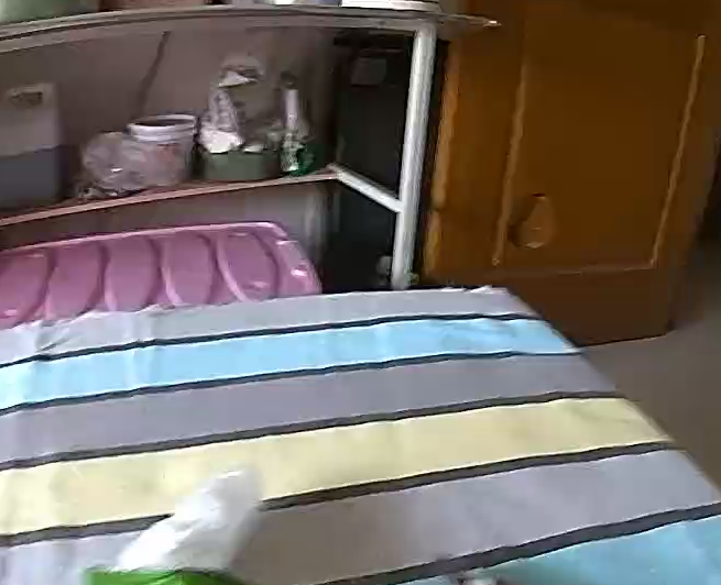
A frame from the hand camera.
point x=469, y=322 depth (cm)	43.6
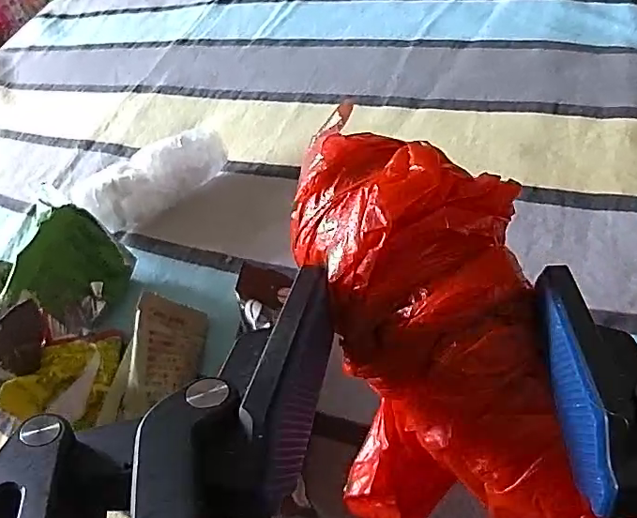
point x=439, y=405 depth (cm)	10.6
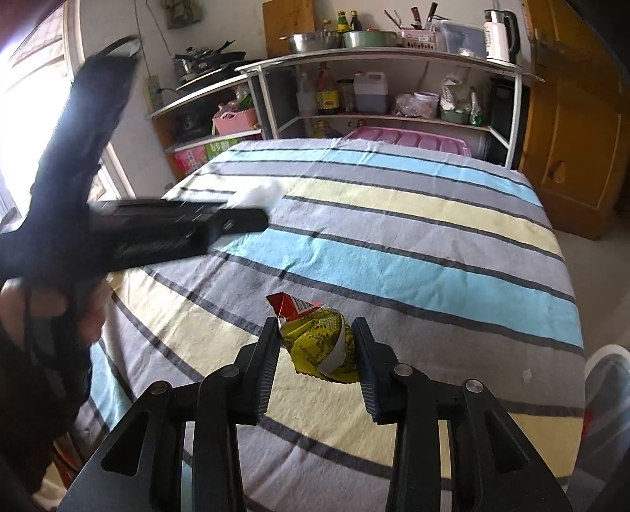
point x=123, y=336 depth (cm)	16.6
